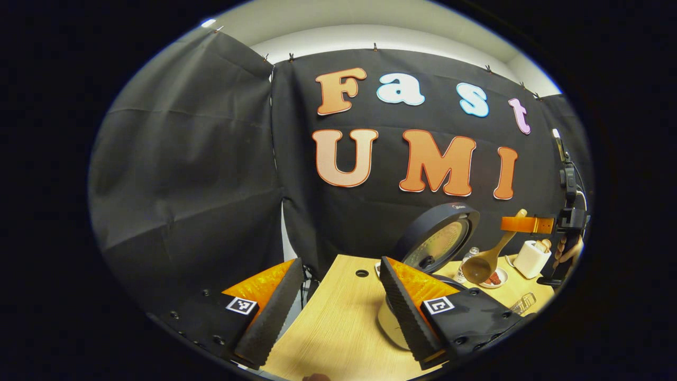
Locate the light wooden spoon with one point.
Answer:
(483, 265)

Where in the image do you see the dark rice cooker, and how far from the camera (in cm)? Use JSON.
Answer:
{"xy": [436, 241], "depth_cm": 31.0}

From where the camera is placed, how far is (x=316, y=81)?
75.7 cm

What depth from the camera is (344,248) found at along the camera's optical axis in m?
0.941

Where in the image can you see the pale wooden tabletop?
[339, 327]

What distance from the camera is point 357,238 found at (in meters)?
0.882

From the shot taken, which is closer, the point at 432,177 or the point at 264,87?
the point at 432,177

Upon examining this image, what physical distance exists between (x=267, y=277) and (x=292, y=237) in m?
0.975

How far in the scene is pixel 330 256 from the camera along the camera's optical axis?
101.6cm

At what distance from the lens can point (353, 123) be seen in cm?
75.4

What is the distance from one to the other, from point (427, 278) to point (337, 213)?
0.805 m

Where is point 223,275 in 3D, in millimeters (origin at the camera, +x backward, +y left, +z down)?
(-480, 462, 384)

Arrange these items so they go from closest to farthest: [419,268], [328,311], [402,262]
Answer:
[402,262], [419,268], [328,311]

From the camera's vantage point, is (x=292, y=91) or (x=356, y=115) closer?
(x=356, y=115)

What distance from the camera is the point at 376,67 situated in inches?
25.76

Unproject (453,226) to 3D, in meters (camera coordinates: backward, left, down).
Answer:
(-0.297, -0.248, 0.086)

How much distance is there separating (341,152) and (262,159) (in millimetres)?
417

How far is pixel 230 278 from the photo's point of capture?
51.4 centimetres

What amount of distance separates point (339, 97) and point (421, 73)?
0.479m

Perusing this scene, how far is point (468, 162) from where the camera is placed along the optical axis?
2.016 ft
